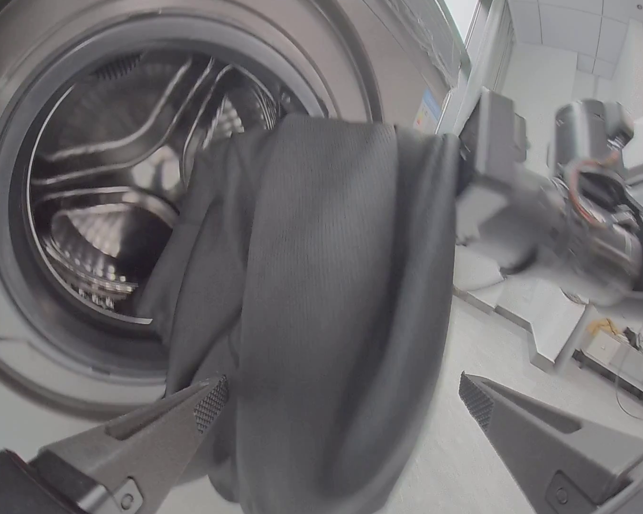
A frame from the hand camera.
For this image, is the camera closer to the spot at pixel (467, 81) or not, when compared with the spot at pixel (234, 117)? No
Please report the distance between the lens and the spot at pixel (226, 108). The spot at pixel (226, 108) appears at a camera distance of 16.0 inches.
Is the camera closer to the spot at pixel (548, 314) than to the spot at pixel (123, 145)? No
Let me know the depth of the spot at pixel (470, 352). Looking through the camera, the spot at pixel (470, 352) is about 46.6 inches away.
